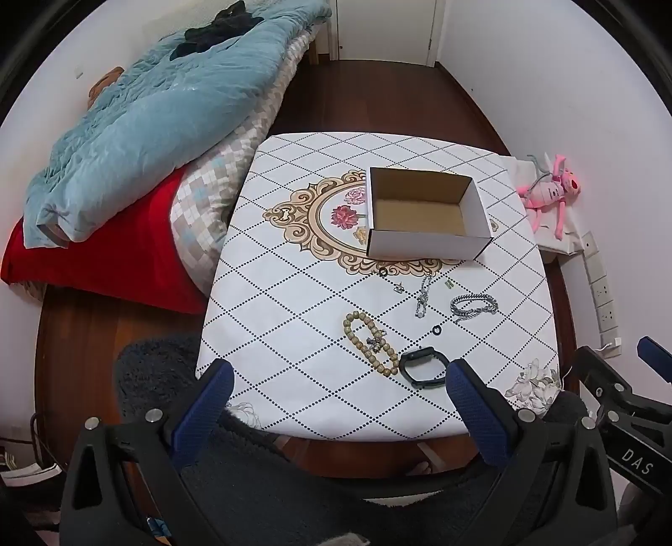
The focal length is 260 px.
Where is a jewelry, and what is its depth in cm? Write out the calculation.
Position in the image: (358, 315)
Edges: (348, 314), (397, 373)
Span in pixels = √((397 − 348)² + (373 − 314)²) = 77 px
Physical span ≈ 10.0 cm
Distance = focal length × physical span ÷ span in pixels = 260 × 10.0 ÷ 77 = 33.8 cm
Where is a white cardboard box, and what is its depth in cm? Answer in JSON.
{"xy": [421, 215], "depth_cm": 39.7}
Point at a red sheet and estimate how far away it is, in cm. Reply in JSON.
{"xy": [129, 258], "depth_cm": 42.0}
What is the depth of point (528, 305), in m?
0.336
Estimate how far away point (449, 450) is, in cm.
64.0
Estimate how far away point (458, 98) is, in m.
1.332
